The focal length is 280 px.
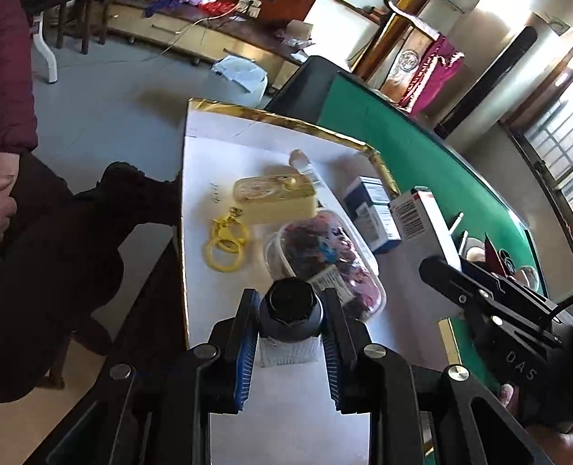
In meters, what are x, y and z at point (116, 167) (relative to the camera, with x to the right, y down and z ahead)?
(-0.291, -0.110, 0.412)

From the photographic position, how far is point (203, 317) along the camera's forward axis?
0.15 m

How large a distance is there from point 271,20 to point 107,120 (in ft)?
4.30

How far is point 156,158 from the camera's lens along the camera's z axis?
1038 millimetres

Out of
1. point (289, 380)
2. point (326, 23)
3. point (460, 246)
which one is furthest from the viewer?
point (326, 23)

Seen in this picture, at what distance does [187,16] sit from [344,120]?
5.277 feet

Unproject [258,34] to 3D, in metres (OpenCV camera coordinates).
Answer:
(-0.179, -1.253, 1.469)

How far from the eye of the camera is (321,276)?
185 millimetres

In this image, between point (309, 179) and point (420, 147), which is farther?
point (420, 147)

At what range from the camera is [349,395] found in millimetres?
68

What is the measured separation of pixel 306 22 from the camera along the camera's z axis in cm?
155.3

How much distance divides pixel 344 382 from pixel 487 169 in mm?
2083

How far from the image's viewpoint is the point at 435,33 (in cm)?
77.4

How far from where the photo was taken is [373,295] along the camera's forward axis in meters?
0.20

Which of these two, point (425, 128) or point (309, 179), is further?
point (425, 128)

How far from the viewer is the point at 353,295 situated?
190mm

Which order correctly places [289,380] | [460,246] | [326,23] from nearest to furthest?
1. [289,380]
2. [460,246]
3. [326,23]

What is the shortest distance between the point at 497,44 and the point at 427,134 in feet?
5.41

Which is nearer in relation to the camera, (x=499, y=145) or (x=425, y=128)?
(x=425, y=128)

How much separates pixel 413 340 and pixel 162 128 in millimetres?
1263

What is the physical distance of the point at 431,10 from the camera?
1.25 meters

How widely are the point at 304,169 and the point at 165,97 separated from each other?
4.432 feet

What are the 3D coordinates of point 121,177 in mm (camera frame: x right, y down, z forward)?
(-266, -87, 395)
